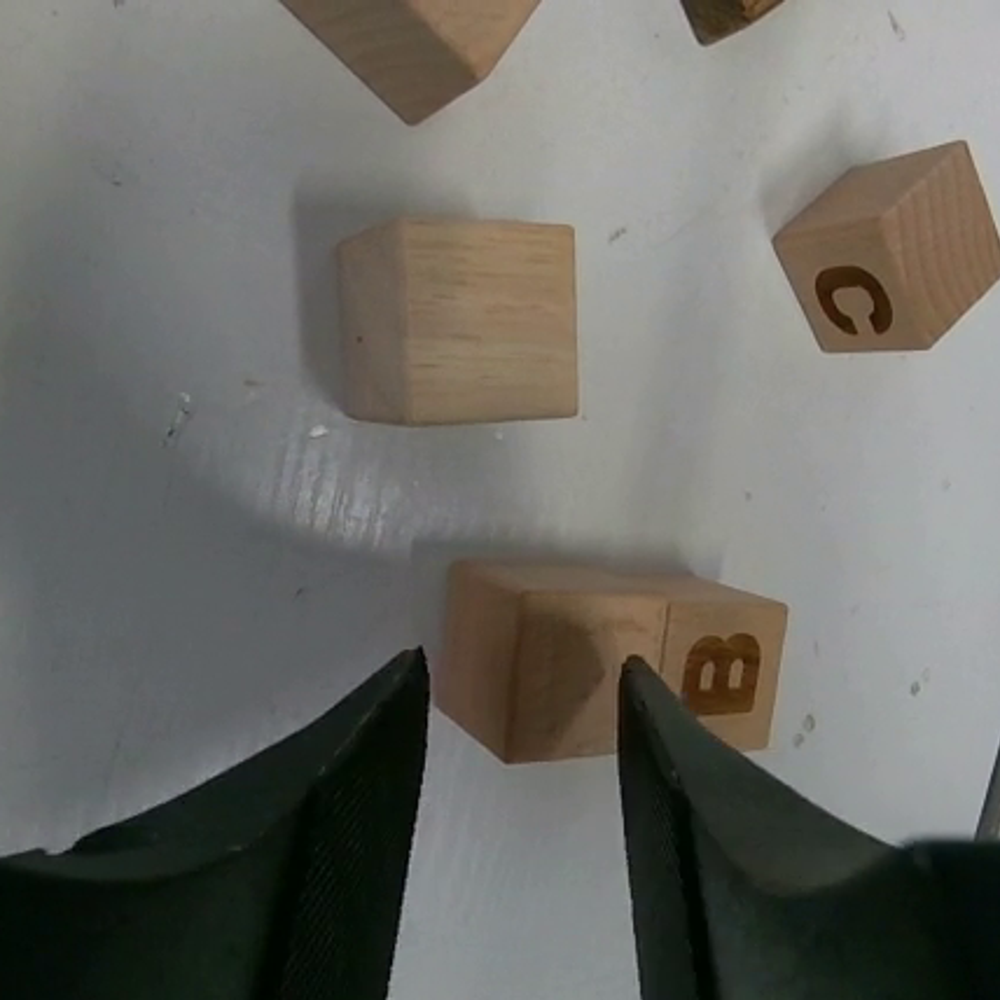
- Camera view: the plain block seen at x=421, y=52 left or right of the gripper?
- Left.
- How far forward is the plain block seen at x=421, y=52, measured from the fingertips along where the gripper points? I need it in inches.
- That'd be 2.3 inches.
